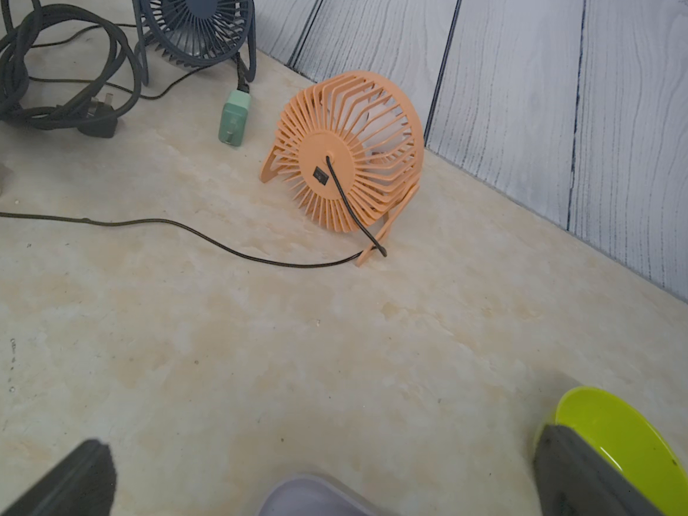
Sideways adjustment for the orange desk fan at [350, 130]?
3.4 cm right
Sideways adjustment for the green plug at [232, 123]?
8.0 cm left
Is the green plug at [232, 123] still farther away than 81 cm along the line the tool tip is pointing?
No
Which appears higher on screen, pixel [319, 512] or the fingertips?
The fingertips
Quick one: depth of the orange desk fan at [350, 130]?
32.2 cm
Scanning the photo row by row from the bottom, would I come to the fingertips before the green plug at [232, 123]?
Yes
